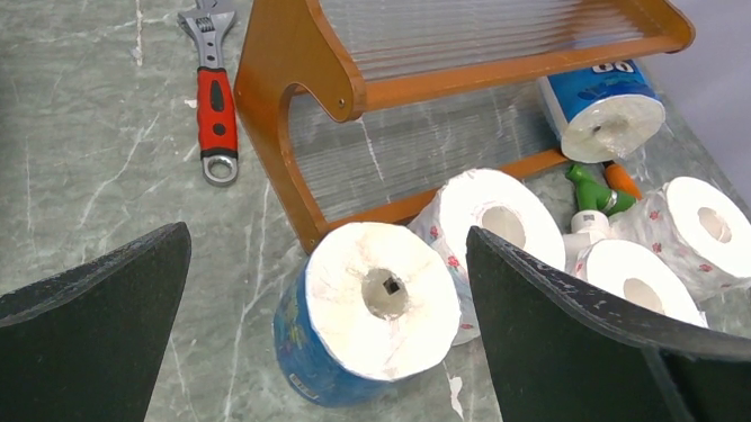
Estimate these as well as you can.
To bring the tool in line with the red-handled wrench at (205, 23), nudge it left.
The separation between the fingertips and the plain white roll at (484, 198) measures 25.6 cm.
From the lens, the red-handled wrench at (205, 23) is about 52.5 cm away.
